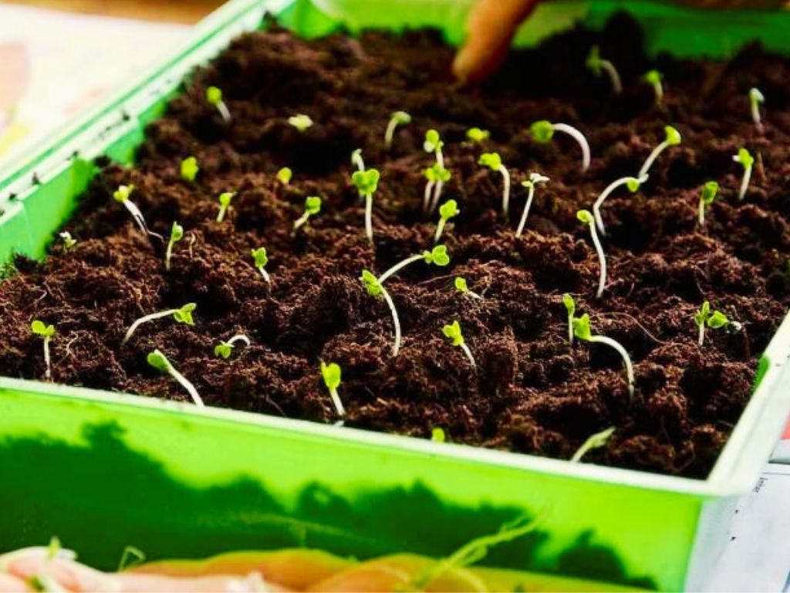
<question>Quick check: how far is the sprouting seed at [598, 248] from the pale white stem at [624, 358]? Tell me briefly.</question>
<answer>Around 42 millimeters.</answer>
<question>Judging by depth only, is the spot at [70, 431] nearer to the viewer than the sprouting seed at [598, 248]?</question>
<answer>yes</answer>
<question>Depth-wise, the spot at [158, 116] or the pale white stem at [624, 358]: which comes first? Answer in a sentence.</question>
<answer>The pale white stem at [624, 358] is in front.</answer>
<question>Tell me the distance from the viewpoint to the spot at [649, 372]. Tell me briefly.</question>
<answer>Estimated at 431 millimeters.</answer>
